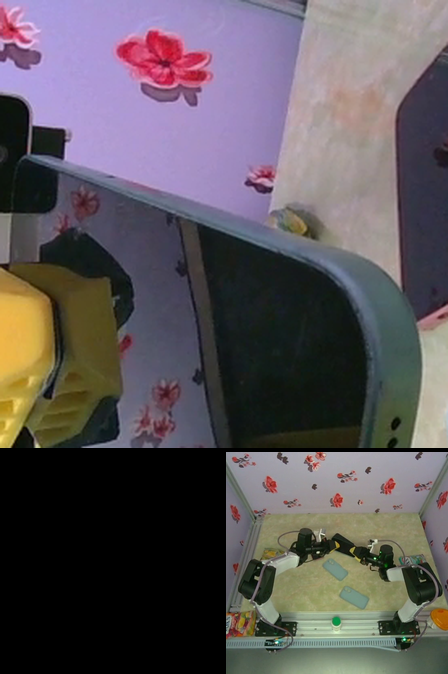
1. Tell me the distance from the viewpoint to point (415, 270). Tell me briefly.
About 328 millimetres from the camera.
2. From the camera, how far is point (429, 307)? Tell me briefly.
306 millimetres, roughly.
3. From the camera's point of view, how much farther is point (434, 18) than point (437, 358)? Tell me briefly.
Approximately 86 millimetres.
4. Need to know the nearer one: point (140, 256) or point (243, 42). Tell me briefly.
point (140, 256)
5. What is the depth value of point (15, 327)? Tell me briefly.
I'd say 148 millimetres.
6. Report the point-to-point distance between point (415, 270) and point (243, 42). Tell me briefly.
558 millimetres or so.
